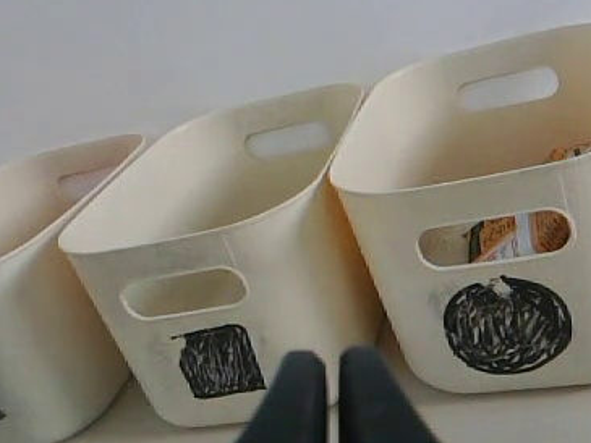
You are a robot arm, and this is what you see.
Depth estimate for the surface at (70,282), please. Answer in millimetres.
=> Around 551 millimeters.
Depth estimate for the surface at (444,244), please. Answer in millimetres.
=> Around 453 millimeters.
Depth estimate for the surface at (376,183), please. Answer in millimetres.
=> Around 535 millimeters.
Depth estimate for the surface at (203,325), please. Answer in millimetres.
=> Around 475 millimeters.
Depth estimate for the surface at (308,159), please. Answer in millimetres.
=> Around 670 millimeters.
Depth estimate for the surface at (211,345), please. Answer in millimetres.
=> Around 482 millimeters.
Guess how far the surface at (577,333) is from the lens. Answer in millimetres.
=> Around 425 millimeters.
